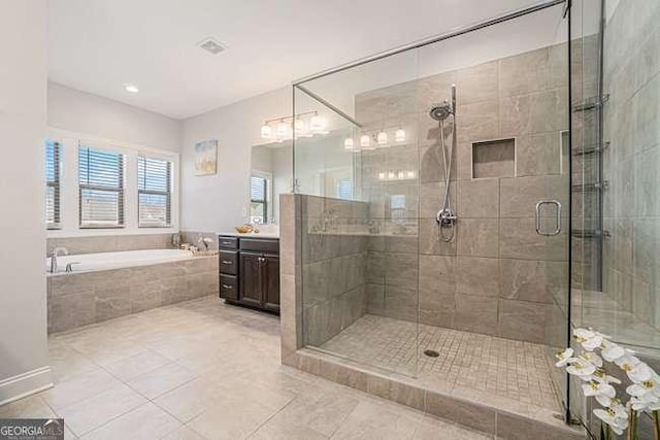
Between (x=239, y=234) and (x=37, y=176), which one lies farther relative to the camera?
(x=239, y=234)

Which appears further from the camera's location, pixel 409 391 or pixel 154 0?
pixel 154 0

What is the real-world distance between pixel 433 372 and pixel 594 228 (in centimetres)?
124

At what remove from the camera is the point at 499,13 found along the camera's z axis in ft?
7.63

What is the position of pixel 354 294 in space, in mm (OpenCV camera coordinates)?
(226, 692, 2703)

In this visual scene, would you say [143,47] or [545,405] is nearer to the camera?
[545,405]

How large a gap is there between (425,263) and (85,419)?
2607 millimetres

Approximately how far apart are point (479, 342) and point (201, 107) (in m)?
4.58

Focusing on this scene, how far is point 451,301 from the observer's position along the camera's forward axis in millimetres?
2668

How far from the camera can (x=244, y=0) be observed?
2.21 metres

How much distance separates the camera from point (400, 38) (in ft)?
8.75

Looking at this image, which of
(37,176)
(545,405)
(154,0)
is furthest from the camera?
(154,0)

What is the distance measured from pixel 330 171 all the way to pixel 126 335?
7.75 ft

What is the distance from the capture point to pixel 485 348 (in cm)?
227

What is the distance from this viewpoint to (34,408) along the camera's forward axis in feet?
5.30

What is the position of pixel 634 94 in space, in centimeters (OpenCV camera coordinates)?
(156, -64, 148)

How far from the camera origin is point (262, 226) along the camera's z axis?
3.85 metres

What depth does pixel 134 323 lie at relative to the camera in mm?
2916

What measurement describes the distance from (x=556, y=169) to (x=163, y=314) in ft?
12.9

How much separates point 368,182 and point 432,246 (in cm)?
86

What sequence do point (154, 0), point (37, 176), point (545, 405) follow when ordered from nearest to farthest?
point (545, 405)
point (37, 176)
point (154, 0)

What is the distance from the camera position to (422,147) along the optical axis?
2719 mm

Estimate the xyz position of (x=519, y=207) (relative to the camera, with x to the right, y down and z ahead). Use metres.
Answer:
(1.56, -0.10, 2.39)
